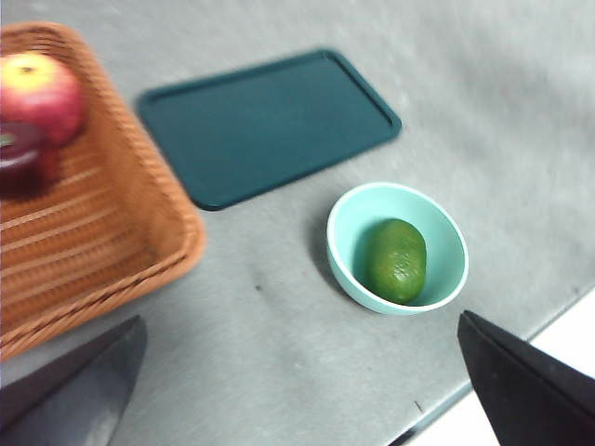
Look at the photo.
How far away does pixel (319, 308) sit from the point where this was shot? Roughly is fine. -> 36 centimeters
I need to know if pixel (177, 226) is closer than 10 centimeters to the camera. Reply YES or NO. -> NO
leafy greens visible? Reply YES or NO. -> NO
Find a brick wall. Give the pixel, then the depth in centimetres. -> brick wall not visible
